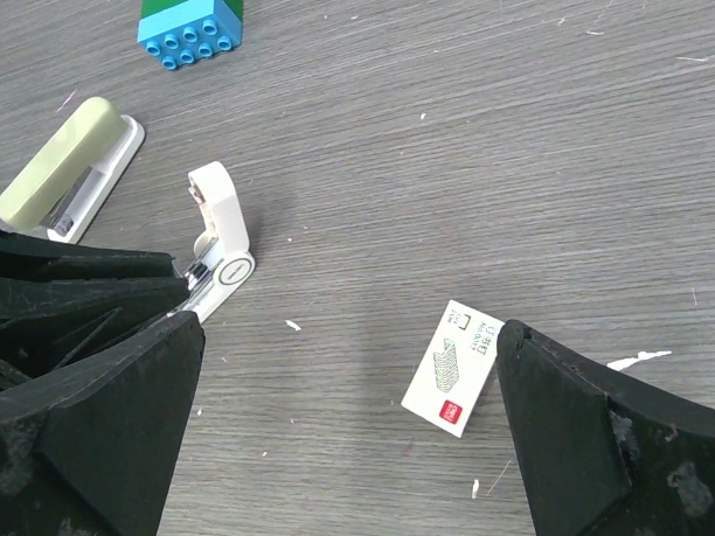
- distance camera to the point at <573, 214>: 241 mm
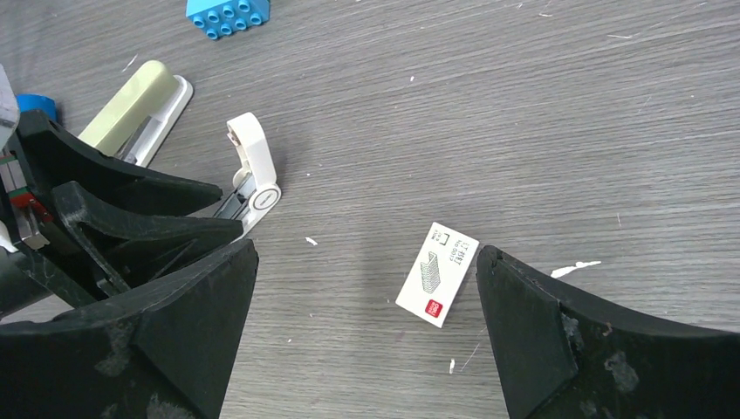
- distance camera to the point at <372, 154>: 270 mm
